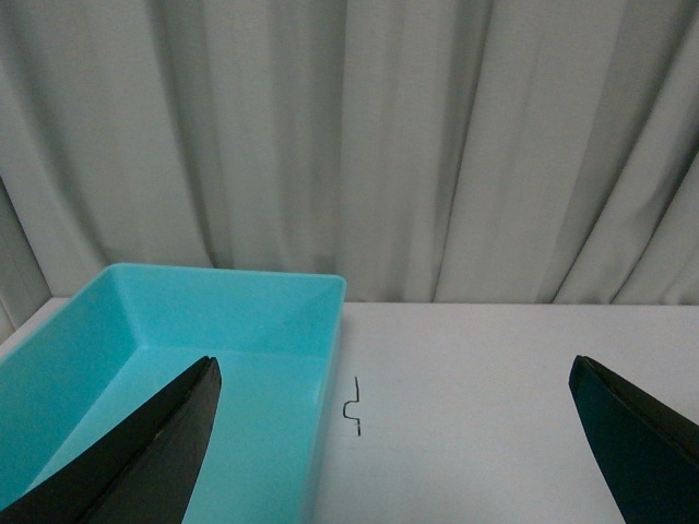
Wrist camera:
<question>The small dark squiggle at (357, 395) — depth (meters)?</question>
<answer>The camera is 0.426 m from the small dark squiggle at (357, 395).</answer>
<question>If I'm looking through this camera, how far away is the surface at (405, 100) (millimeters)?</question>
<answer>The depth is 411 mm.</answer>
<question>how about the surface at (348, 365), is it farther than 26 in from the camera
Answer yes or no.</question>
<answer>no</answer>
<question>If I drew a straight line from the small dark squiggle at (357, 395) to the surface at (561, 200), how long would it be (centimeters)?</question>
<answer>About 30.2 cm.</answer>
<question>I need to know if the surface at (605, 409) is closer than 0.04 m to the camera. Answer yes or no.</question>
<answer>no</answer>
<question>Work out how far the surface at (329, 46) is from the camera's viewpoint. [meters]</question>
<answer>Roughly 0.398 m from the viewpoint.</answer>
